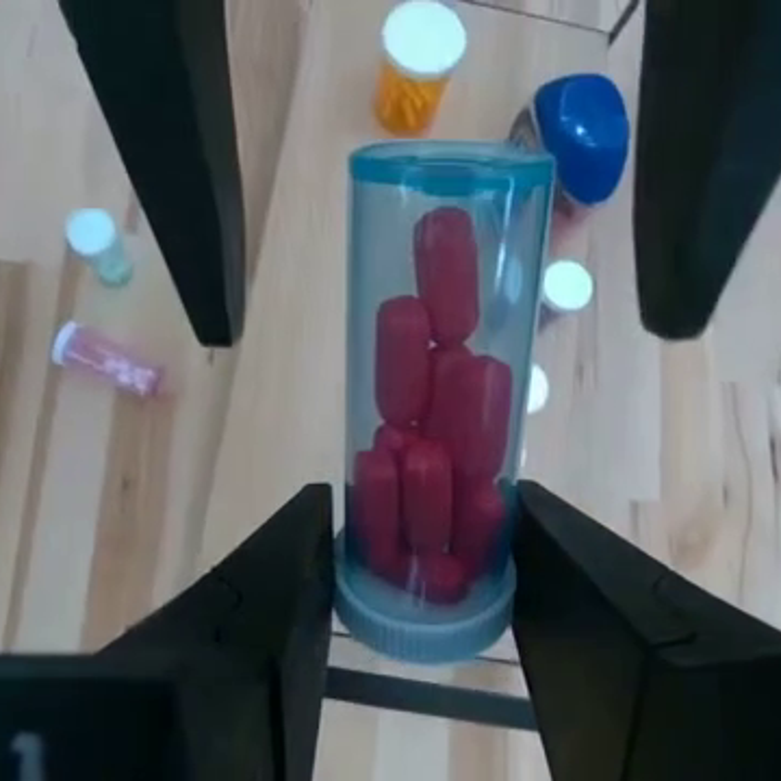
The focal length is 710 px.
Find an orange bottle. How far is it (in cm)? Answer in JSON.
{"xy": [413, 68], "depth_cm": 37.2}
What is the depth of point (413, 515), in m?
0.090
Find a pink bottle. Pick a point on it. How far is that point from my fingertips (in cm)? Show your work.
Where the fingertips would meet: pixel (412, 514), depth: about 10.9 cm
Pink bottle: pixel (109, 359), depth: about 43.4 cm
Forward = object depth - fingertip depth = 43.4 - 10.9 = 32.5 cm
Right of the fingertips: about -15.5 cm
Down from the fingertips: about -4.0 cm
Total distance = sqrt(forward^2 + right^2 + down^2) = sqrt(32.5^2 + (-15.5)^2 + (-4.0)^2) = 36.2 cm
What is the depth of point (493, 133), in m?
0.443
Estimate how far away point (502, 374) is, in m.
0.086
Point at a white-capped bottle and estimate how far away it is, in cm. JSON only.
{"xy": [92, 235], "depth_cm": 39.1}
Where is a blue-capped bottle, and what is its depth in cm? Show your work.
Position in the image: (580, 131)
Opposite edges: (551, 80), (600, 203)
Size in pixels = sqrt((600 - 551)^2 + (203 - 80)^2) = 132 px
Real size: about 6.9 cm
Distance from the camera = focal length * real size / size in pixels = 710 * 6.9 / 132 = 37.1 cm
